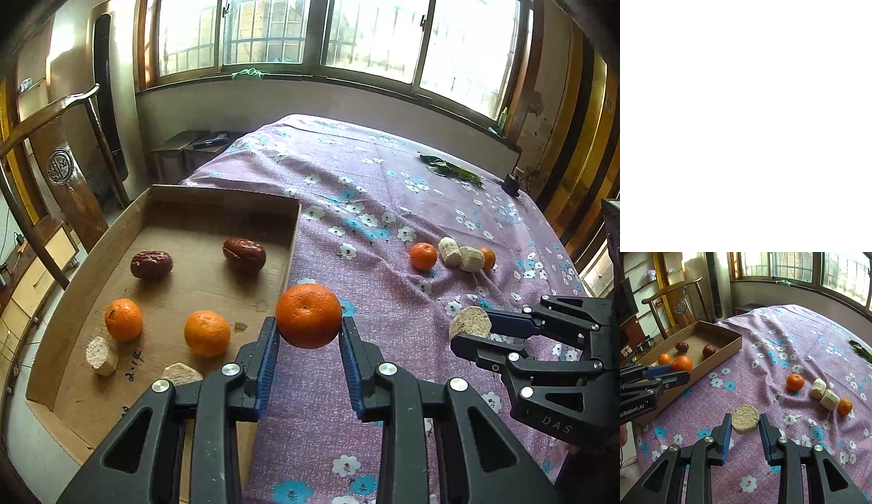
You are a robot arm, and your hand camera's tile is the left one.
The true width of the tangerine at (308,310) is 33mm.
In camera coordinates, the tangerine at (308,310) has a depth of 110mm.
